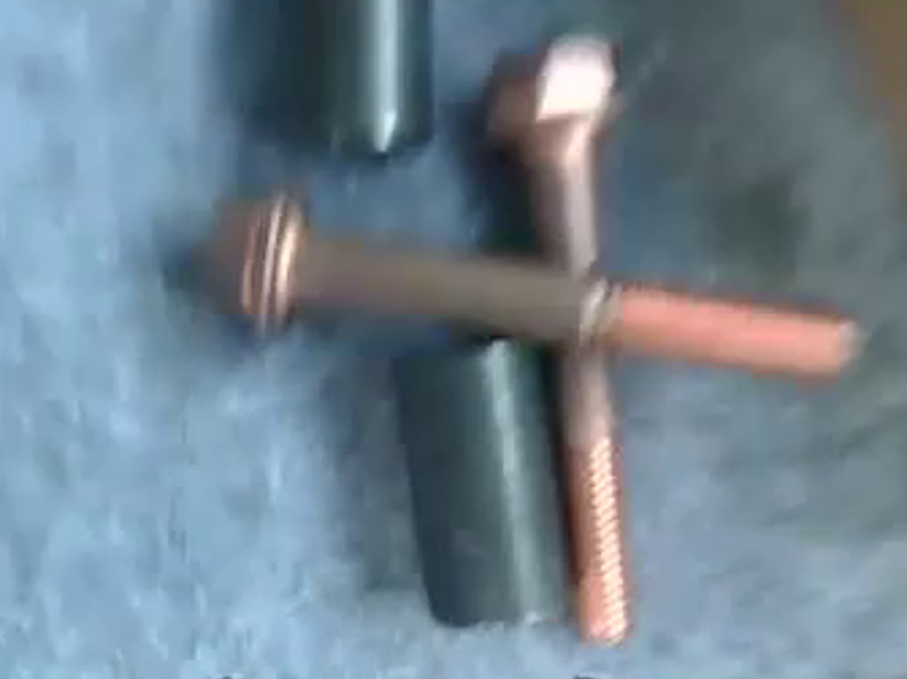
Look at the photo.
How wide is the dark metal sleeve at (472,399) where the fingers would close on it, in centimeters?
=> 1.7 cm.
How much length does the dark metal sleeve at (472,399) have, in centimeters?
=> 3.4 cm.
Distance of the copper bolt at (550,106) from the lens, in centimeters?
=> 13.9 cm.
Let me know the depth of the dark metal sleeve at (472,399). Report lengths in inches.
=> 5.6 in.
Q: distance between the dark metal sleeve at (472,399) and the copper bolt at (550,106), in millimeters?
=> 34 mm.
